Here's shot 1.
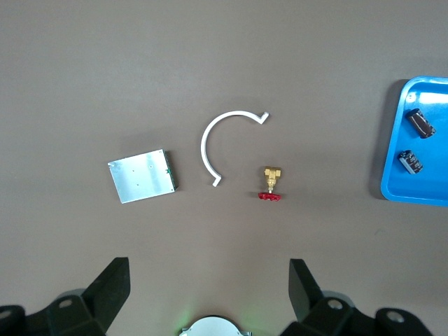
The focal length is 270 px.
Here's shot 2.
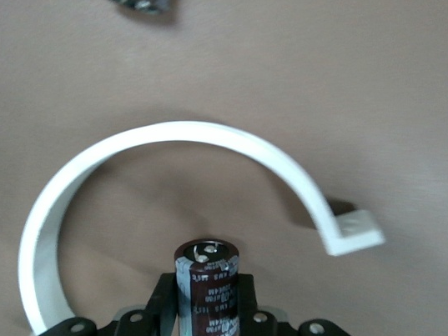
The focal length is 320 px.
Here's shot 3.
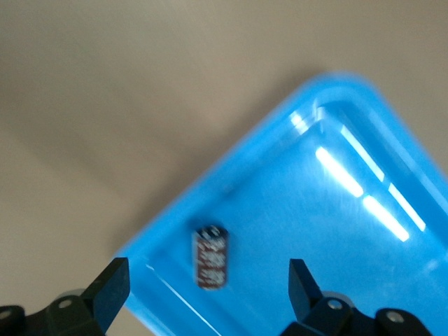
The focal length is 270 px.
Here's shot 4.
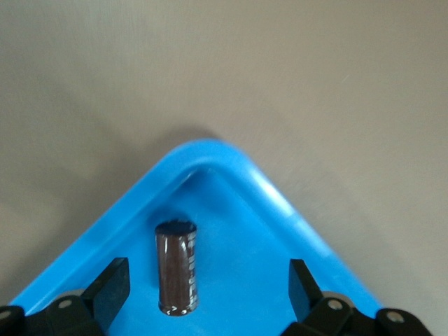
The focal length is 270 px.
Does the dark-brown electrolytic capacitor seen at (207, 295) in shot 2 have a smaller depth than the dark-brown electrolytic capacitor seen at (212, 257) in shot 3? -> Yes.
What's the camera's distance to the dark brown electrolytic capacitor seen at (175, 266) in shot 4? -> About 18.8 centimetres.
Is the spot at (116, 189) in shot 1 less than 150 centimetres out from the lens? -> Yes.
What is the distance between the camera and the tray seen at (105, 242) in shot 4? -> About 16.9 centimetres.
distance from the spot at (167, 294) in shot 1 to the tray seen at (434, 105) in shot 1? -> About 77.0 centimetres.
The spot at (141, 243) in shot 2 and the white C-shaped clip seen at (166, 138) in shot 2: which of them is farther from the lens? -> The spot at (141, 243) in shot 2.
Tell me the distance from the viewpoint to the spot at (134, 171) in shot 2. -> About 16.8 centimetres.
